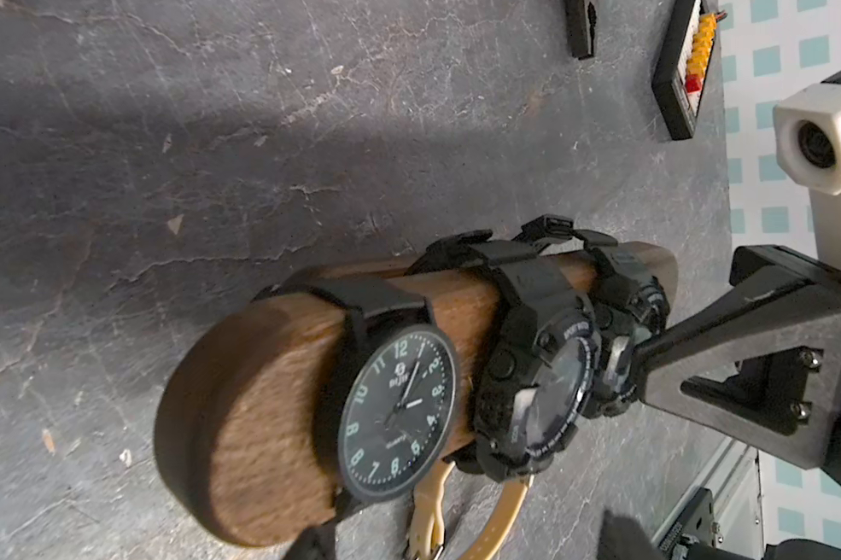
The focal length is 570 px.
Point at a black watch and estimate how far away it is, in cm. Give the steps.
Pixel: (386, 412)
Edge pixels: (352, 278), (410, 490)
Span in the image = sqrt((410 - 352)**2 + (490 - 278)**2) = 220 px
Physical span ~ 5.0 cm
Depth = focal length * physical span / span in the image = 570 * 5.0 / 220 = 13.0 cm
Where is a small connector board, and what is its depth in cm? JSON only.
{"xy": [693, 25], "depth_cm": 54.2}
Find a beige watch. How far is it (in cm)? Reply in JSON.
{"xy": [426, 530], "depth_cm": 24.9}
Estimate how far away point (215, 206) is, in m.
0.194
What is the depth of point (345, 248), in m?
0.237
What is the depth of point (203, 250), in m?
0.191
